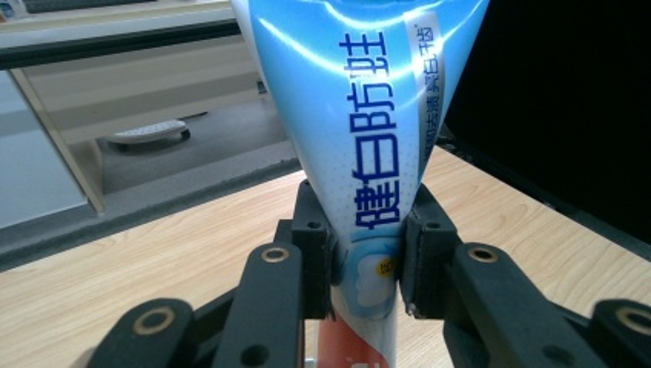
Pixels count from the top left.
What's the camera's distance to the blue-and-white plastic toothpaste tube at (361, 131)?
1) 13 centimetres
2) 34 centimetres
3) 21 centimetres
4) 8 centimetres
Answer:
4
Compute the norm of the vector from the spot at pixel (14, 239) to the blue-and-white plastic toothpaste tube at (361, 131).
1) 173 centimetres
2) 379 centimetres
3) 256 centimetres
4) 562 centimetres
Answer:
1
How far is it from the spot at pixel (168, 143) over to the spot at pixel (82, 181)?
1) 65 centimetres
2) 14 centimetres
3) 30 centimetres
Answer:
1
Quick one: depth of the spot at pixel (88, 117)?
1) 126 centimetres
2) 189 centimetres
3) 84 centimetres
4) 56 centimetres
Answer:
1
